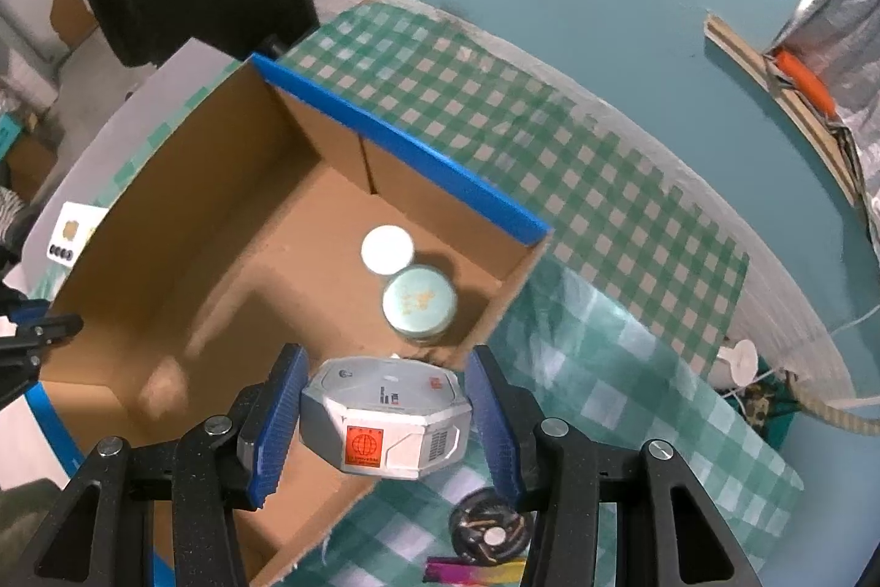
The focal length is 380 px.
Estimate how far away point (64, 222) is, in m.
0.327
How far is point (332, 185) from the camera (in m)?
0.308
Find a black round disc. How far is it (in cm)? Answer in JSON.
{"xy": [490, 531], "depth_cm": 19.7}
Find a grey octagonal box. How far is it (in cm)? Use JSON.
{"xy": [386, 427], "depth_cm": 9.9}
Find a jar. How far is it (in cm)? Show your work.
Position in the image: (387, 250)
Opposite edges: (362, 262), (412, 237)
Span in the image = sqrt((412 - 362)^2 + (262 - 237)^2) = 56 px
Physical span ≈ 3.3 cm
Distance from the camera = focal length * physical span / span in the image = 380 * 3.3 / 56 = 22.4 cm
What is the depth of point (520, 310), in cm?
26.5
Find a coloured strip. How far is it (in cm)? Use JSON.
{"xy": [475, 572], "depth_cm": 20.0}
